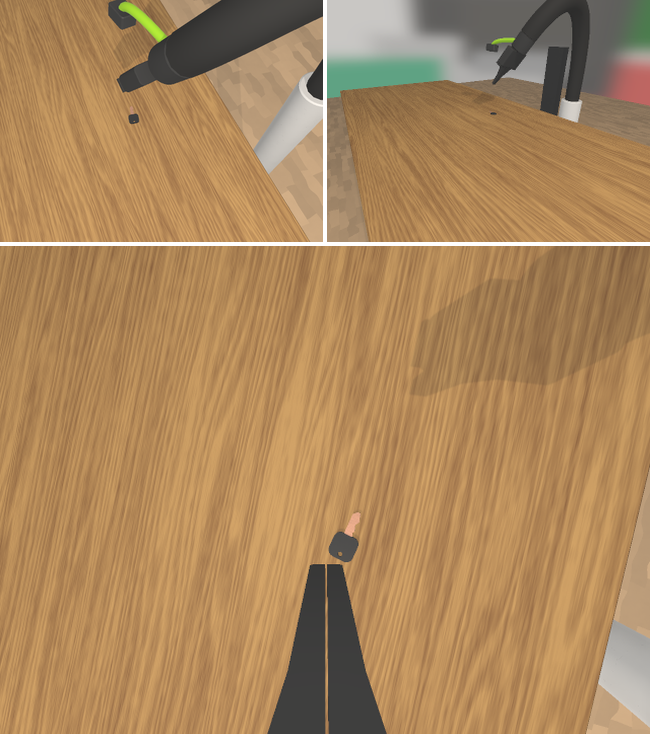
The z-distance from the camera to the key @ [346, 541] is 22.3 cm.
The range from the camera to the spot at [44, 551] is 28.8 cm.
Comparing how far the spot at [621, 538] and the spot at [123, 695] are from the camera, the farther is the spot at [123, 695].
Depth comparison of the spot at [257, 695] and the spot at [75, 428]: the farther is the spot at [75, 428].
